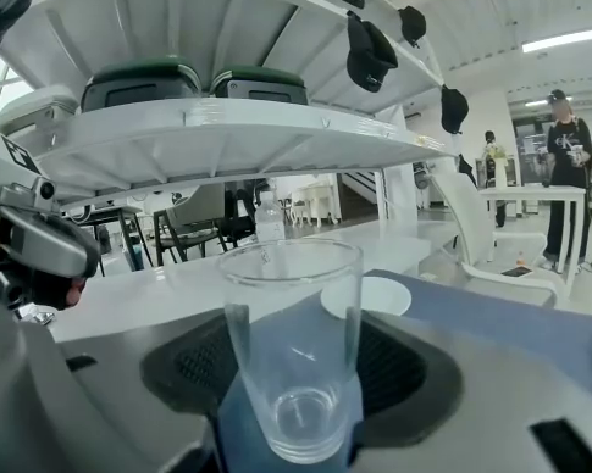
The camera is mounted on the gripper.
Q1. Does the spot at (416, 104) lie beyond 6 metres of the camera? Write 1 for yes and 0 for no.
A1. 0

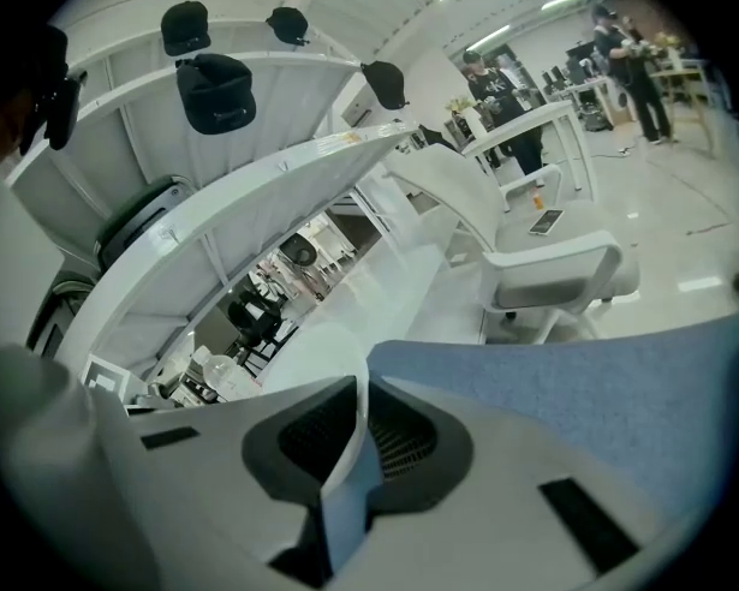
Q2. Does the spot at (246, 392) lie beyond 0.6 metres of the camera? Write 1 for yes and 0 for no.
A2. 0

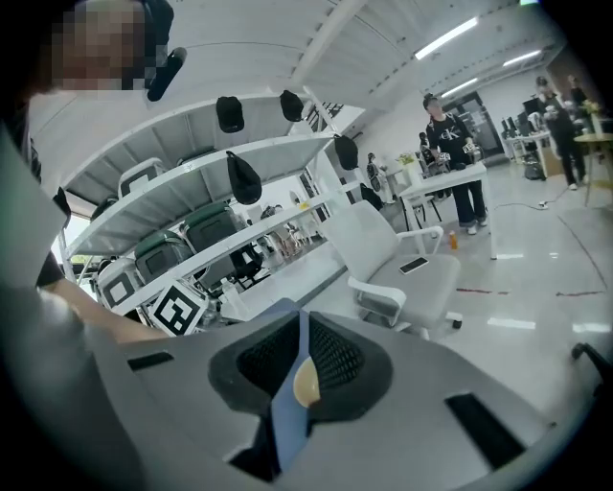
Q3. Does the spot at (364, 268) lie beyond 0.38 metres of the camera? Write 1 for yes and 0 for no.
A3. 1

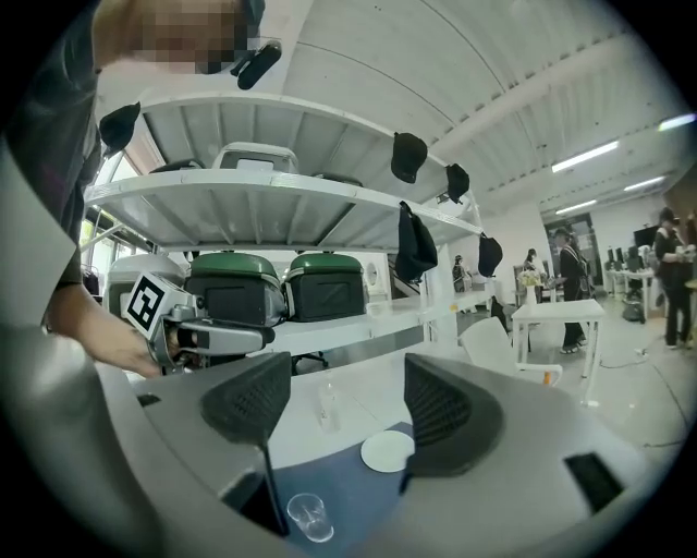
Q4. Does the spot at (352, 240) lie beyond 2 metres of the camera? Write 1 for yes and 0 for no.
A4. 0

